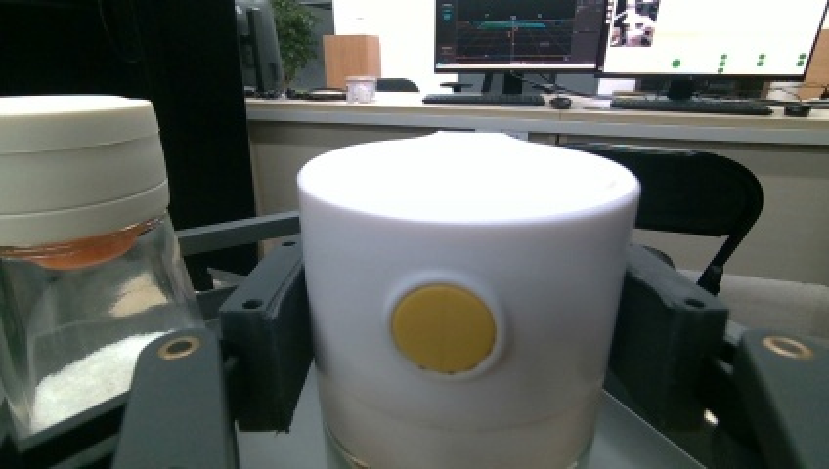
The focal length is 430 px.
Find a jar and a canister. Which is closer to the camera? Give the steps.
Jar: at (85, 243), depth ≈ 13.5 cm
Canister: at (468, 213), depth ≈ 6.0 cm
Compare the depths: 6.0 < 13.5
Closer: canister
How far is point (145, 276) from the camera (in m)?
0.151
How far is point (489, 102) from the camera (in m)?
1.531
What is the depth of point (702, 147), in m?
1.241
